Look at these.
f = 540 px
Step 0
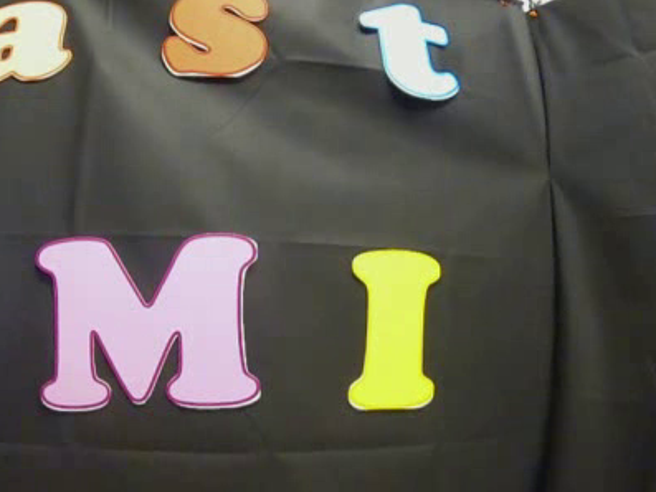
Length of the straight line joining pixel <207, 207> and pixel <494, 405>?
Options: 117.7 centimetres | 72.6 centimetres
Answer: 72.6 centimetres
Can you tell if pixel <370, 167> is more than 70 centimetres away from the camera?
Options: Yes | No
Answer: Yes
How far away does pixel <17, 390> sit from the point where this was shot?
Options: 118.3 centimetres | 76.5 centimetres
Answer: 76.5 centimetres
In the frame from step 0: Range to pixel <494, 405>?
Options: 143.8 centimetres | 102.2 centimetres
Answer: 102.2 centimetres
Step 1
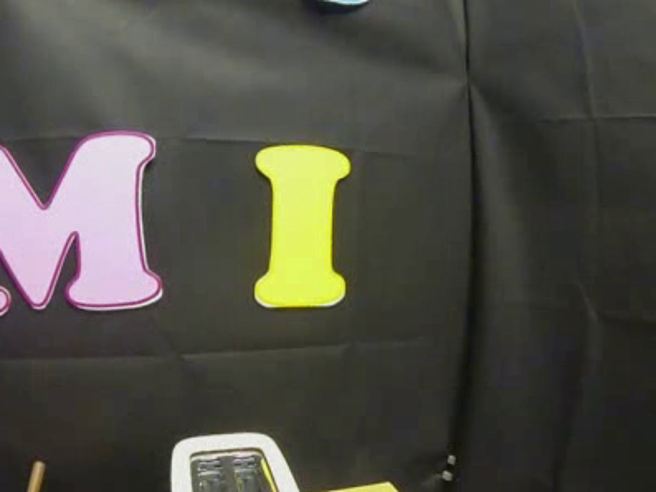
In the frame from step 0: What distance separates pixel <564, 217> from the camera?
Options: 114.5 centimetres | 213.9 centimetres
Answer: 114.5 centimetres
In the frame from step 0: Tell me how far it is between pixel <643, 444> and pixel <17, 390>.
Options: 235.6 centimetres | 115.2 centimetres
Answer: 115.2 centimetres
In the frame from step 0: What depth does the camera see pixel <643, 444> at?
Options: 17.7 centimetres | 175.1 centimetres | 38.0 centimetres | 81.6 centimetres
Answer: 81.6 centimetres
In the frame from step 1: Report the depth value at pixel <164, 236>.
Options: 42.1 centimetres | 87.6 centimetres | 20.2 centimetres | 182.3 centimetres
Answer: 87.6 centimetres
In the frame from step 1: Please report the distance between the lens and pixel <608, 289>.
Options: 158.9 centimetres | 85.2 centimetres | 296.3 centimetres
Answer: 85.2 centimetres
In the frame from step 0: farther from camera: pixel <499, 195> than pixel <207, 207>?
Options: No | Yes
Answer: Yes
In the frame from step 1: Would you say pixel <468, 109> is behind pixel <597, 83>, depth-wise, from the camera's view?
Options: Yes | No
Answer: Yes
